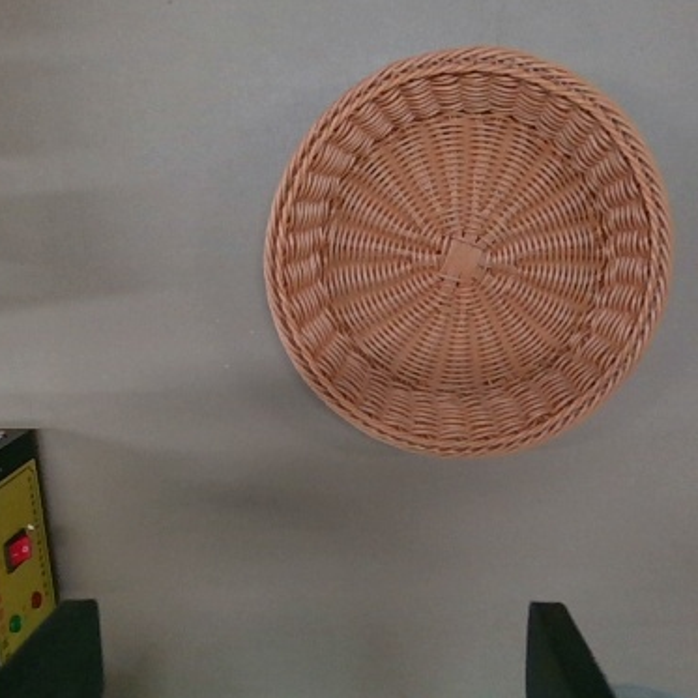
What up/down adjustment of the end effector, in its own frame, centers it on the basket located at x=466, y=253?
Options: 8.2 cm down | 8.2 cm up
8.2 cm up

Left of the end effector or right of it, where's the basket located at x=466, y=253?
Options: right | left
right

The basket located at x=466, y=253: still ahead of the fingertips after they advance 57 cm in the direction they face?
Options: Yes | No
No

